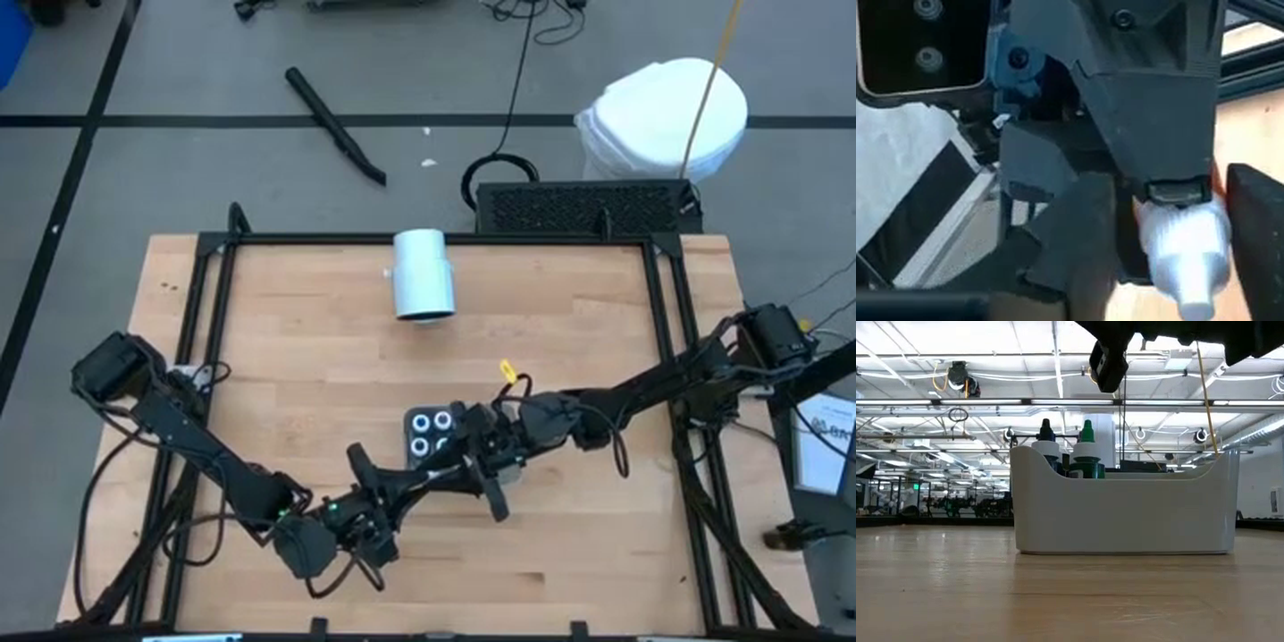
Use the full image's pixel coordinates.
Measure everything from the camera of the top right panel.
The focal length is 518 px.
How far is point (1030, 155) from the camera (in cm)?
15.7
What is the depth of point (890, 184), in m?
2.131
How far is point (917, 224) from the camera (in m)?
2.200
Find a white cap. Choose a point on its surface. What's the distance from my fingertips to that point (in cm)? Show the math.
Where the fingertips would meet: at (1171, 182), depth ≈ 10.9 cm
White cap: at (1182, 252), depth ≈ 9.2 cm
Ahead = object depth - fingertip depth = 9.2 - 10.9 = -1.7 cm
Right of the fingertips ≈ 0.0 cm
Down from the fingertips ≈ 1.0 cm
Straight-line distance = √(ahead² + right² + down²) = √((-1.7)² + 0.0² + 1.0²) = 2.0 cm
